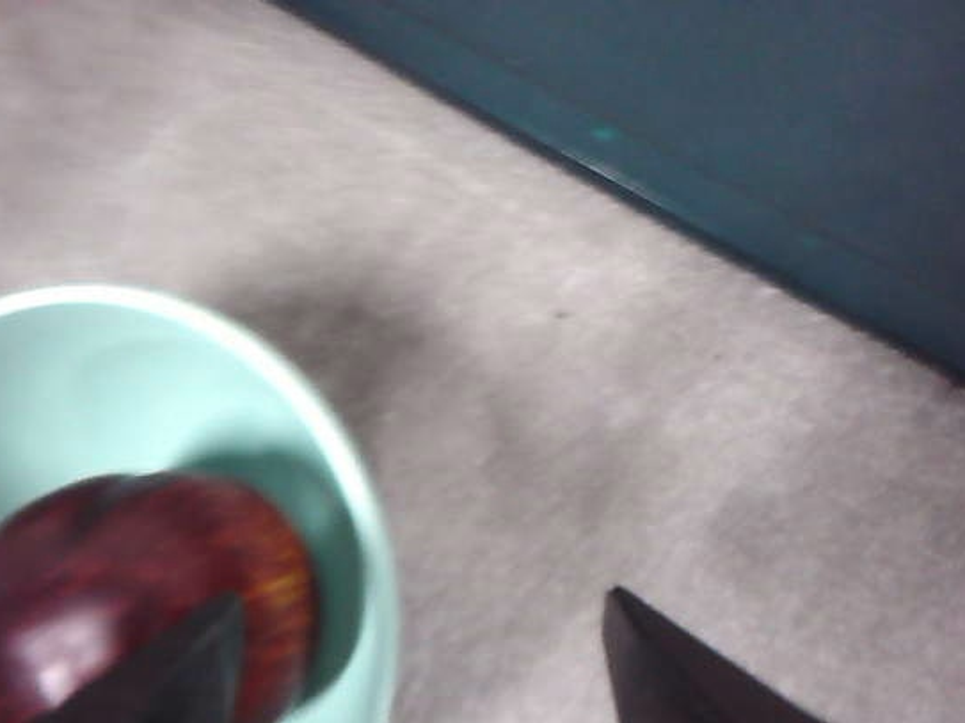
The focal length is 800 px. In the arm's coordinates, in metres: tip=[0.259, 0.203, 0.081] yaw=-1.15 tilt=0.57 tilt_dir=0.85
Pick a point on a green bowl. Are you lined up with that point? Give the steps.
Green bowl: pixel (36, 391)
Spot straight below the gripper: (486, 593)
Error right in the image ≈ -0.088 m
Error up in the image ≈ 0.041 m
Image right, in the arm's axes = (cos(yaw), sin(yaw)) = (cos(-1.15), sin(-1.15)) = (0.408, -0.913)
Image up, in the arm's axes = (-sin(yaw), cos(yaw)) = (0.913, 0.408)
Move = error right × image right + error up × image up = -0.088 × (0.408, -0.913) + 0.041 × (0.913, 0.408) = (0.002, 0.097) m
Goal = tip + move = (0.259, 0.203) + (0.002, 0.097) = (0.261, 0.300) m
Distance to move = √(0.002² + 0.097²) = 0.097 m
Lined up (within 0.02 m)? 0.097 ≥ 0.02, so no
